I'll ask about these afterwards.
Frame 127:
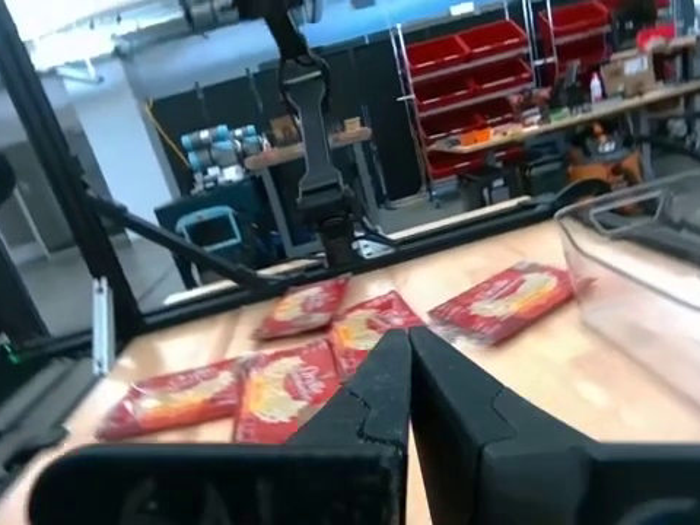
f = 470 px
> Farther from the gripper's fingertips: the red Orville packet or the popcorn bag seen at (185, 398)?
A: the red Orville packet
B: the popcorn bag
B
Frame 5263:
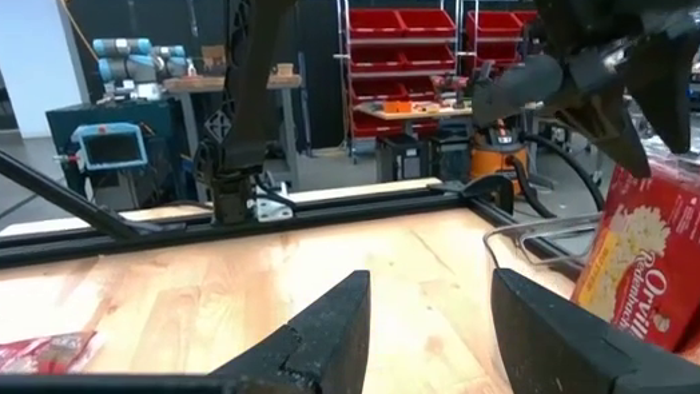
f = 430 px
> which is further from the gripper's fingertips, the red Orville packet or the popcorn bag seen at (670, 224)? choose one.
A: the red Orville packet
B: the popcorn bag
A
